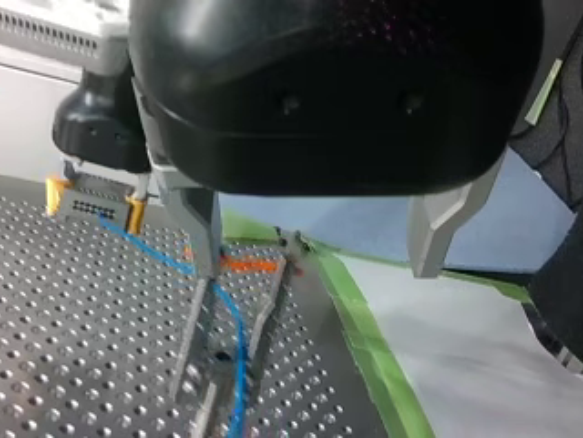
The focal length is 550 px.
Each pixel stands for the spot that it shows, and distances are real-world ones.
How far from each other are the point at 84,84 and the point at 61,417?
201 millimetres

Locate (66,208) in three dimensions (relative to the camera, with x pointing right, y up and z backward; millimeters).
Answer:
(-154, 7, -376)

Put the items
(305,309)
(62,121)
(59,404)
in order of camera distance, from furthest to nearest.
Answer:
(305,309) → (62,121) → (59,404)

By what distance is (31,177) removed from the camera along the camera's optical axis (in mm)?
1041

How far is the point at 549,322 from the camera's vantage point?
72.5cm

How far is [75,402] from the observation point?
32.5cm

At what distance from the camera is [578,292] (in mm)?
694

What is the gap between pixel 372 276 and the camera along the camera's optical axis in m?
0.658

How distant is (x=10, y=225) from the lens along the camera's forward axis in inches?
19.60

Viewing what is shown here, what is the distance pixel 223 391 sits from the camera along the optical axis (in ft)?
0.654

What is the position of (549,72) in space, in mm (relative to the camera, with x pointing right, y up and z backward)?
(489, 278, -1082)

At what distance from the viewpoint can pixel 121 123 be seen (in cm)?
34.5

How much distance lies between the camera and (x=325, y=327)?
49.9 cm

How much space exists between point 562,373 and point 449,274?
0.184 metres

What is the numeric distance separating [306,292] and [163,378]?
215 millimetres

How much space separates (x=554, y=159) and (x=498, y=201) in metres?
0.198

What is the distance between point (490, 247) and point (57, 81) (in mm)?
789

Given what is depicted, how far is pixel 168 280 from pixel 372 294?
9.09 inches

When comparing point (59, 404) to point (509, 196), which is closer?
point (59, 404)

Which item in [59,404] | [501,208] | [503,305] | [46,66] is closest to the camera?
[59,404]

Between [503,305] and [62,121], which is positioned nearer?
[62,121]

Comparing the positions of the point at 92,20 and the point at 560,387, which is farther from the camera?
the point at 560,387

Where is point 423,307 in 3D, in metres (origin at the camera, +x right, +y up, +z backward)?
(0.148, -0.099, -0.622)
